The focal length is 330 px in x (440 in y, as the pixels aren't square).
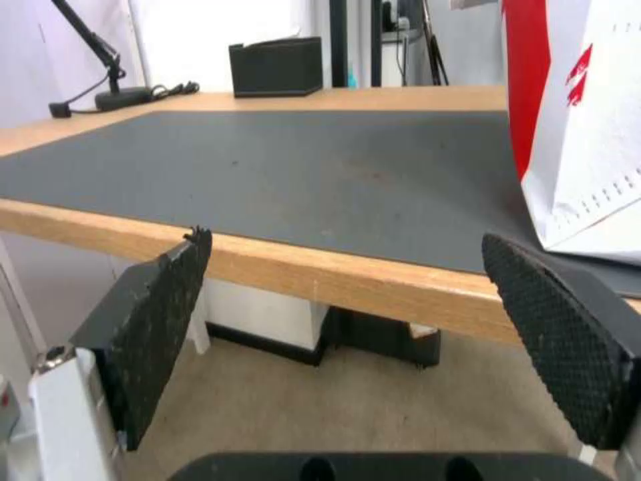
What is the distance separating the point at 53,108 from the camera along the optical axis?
78.9 cm

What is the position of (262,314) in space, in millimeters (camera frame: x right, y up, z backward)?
(-239, -224, -1291)

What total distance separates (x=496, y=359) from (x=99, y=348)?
4.372 feet

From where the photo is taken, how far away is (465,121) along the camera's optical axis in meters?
0.479

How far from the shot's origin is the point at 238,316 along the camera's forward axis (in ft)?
4.422

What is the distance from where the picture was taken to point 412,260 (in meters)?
0.235

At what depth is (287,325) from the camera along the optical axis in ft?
4.113

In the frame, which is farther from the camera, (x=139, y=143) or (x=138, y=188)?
(x=139, y=143)

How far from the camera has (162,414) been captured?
113.7cm

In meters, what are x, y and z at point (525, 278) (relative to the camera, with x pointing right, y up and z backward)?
(0.063, -0.009, -0.101)

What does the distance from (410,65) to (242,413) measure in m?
1.903

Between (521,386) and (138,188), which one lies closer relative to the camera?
(138,188)

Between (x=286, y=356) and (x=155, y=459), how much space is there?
49.7 cm

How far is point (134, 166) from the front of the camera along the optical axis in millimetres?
437

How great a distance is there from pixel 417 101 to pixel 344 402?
77.8 cm

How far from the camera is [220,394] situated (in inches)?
46.29

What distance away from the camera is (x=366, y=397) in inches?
43.24

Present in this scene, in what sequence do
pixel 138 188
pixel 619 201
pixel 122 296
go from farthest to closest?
pixel 138 188 → pixel 619 201 → pixel 122 296

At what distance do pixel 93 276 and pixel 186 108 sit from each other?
72.1 centimetres

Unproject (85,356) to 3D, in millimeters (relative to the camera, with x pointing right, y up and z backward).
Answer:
(-52, -19, -70)

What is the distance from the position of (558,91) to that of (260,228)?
224mm

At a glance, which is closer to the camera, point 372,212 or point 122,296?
point 122,296

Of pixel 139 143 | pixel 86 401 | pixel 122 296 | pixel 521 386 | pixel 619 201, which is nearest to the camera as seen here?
pixel 86 401
